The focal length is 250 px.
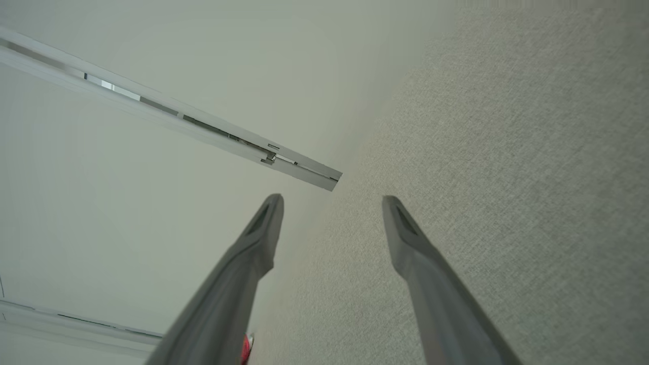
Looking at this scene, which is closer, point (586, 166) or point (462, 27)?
point (586, 166)

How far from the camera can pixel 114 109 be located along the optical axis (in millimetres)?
651

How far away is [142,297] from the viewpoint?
972 mm

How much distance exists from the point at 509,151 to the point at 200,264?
1008mm

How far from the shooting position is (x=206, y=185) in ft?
2.554

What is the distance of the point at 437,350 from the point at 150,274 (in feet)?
3.718

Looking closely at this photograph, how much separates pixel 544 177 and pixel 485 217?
0.139 ft

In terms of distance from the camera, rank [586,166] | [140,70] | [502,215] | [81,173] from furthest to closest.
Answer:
1. [81,173]
2. [140,70]
3. [502,215]
4. [586,166]

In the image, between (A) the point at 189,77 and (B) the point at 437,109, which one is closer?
(B) the point at 437,109

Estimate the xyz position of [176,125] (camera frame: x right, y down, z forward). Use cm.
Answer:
(-41.3, -15.9, 69.0)

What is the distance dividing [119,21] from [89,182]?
1.568 ft

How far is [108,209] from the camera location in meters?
0.782

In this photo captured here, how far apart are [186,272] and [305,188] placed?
57.3 centimetres

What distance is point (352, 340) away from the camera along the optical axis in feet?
0.809

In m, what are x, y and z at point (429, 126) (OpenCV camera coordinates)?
(0.111, -0.059, 0.263)

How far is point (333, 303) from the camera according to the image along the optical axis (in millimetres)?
301

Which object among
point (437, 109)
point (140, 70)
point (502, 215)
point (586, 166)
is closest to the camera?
point (586, 166)

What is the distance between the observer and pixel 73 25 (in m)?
0.549

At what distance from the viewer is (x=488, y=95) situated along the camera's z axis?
20.8 centimetres

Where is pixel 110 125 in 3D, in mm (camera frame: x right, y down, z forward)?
(-588, -156, 668)

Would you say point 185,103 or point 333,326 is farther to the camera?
point 185,103

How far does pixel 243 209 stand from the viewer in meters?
0.831

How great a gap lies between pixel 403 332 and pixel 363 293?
6.4 centimetres
